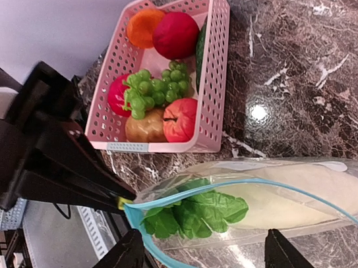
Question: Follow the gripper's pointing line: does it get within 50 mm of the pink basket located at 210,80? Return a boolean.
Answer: true

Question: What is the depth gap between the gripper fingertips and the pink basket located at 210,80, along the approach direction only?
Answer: The fingertips would come level with the pink basket located at 210,80 after a forward move of 8.3 in.

